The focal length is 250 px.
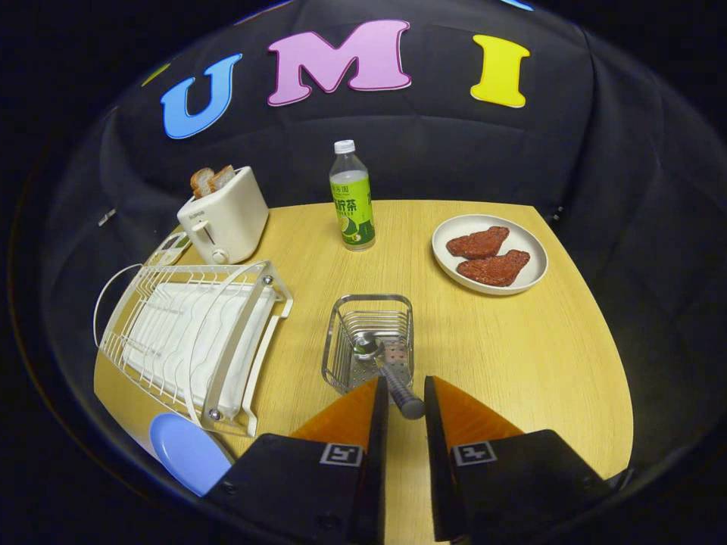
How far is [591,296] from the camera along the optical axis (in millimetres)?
278

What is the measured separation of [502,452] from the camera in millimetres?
50

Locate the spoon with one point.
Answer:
(399,390)

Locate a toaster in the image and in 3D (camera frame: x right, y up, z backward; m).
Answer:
[224, 219], at (-0.252, 0.107, -0.384)

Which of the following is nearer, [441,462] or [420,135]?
[441,462]

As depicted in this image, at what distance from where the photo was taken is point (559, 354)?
0.231 metres

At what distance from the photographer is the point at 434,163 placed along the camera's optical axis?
566 mm

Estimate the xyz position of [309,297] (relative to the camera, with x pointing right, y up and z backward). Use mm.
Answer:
(-84, -42, -376)

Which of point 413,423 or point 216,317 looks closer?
point 413,423

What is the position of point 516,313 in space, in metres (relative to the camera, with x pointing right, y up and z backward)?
(0.211, -0.066, -0.293)

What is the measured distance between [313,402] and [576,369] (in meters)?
0.336

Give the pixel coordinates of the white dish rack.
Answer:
[190,333]

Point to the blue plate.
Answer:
(186,453)

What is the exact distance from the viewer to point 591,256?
1.735ft

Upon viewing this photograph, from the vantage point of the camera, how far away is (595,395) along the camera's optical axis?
0.556 ft

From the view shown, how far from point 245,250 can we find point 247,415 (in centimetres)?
33.5

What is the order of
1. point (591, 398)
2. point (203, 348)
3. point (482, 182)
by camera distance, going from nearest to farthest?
point (591, 398) → point (203, 348) → point (482, 182)

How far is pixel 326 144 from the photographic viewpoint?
0.542 metres

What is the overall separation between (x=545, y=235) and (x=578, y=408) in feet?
1.286

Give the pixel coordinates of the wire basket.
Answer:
(341, 333)

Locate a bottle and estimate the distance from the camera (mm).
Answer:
(351, 198), 363 mm

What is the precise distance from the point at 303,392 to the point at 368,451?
0.221 metres

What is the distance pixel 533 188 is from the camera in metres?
0.577
